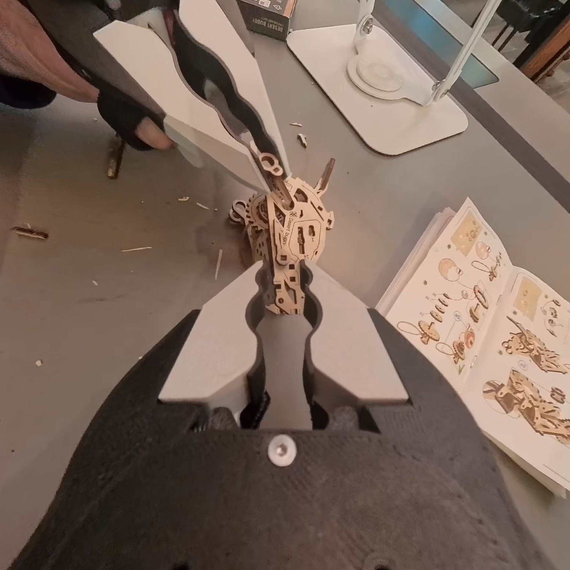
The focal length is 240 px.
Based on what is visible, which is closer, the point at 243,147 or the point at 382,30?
the point at 243,147

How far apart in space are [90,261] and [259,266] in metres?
0.140

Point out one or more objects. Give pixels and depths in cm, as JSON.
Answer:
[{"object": "bench", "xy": [92, 246], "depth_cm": 17.9}]

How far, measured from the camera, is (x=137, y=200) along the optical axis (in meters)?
0.198

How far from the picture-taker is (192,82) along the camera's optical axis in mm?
154

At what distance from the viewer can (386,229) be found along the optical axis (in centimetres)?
23.1

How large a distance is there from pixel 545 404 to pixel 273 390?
0.205m

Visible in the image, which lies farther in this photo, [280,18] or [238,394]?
[280,18]

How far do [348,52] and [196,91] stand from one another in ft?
0.919

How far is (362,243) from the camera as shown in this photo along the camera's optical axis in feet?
0.725

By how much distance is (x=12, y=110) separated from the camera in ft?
0.679

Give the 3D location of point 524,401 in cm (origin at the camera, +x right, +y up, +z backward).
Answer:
(18.0, -8.8, -18.0)

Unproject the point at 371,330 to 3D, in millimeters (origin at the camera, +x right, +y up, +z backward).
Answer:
(31, -16, -85)

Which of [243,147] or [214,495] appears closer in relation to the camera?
[214,495]

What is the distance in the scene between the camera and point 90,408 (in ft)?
0.476

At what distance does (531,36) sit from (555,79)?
3.579 feet

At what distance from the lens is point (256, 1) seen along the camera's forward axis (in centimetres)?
28.5

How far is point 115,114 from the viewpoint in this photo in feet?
0.427
